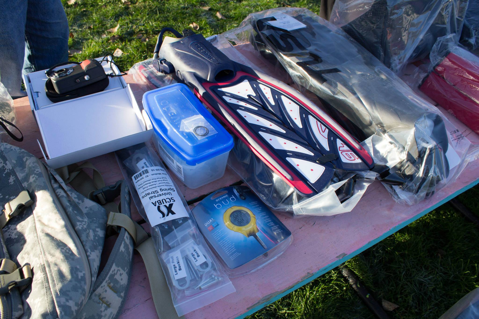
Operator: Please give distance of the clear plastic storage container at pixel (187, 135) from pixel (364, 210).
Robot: The 3D distance between the clear plastic storage container at pixel (187, 135) and pixel (364, 210) comes to 15 inches.
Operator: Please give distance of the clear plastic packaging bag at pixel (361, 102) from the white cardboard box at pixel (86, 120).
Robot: The 3D distance between the clear plastic packaging bag at pixel (361, 102) and the white cardboard box at pixel (86, 120) comes to 23 inches.
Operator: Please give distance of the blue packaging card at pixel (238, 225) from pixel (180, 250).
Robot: The 3D distance between the blue packaging card at pixel (238, 225) and pixel (180, 250) comes to 5 inches.
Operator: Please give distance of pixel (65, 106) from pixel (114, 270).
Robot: The 3D distance between pixel (65, 106) and pixel (114, 270) comes to 14 inches.
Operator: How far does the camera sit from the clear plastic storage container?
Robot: The clear plastic storage container is at a depth of 29 inches.
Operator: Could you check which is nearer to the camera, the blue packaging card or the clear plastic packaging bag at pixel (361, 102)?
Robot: Of the blue packaging card and the clear plastic packaging bag at pixel (361, 102), the lower depth value goes to the blue packaging card.
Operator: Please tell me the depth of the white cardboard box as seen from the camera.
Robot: The range from the camera to the white cardboard box is 31 inches.
